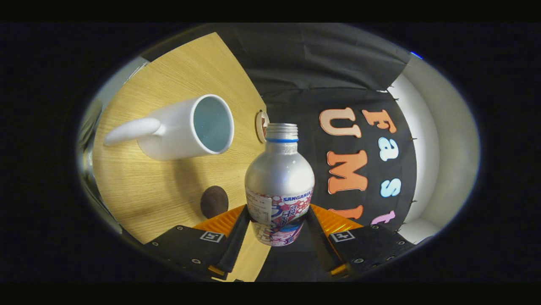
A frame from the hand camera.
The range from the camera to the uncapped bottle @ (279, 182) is 10.4 cm.
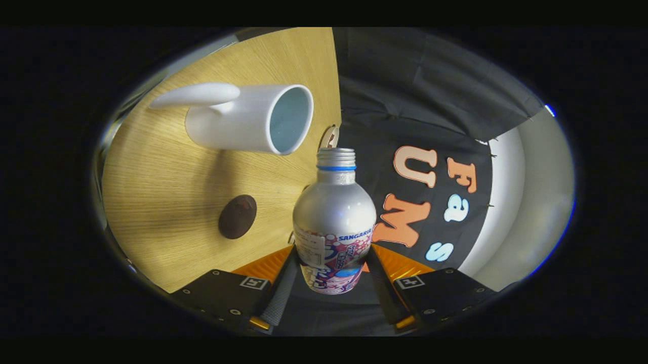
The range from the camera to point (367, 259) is 13.1 cm.
